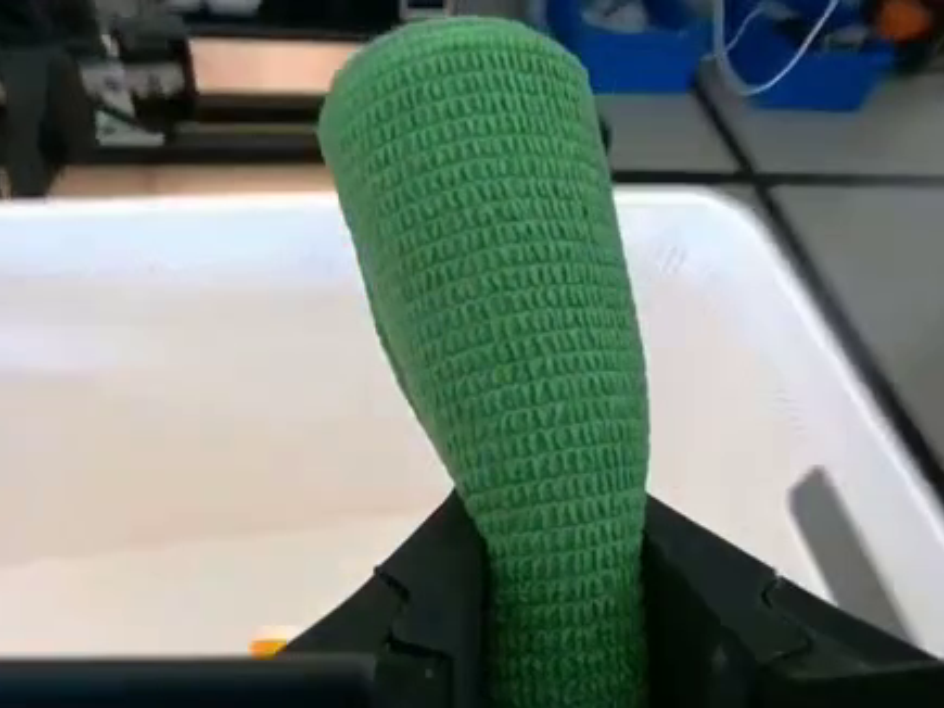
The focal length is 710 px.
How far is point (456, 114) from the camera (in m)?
0.085
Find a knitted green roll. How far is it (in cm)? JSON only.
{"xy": [461, 118], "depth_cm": 8.5}
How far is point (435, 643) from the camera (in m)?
0.061
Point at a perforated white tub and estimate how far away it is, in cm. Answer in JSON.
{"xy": [113, 468], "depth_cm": 30.7}
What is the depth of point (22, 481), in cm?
30.3
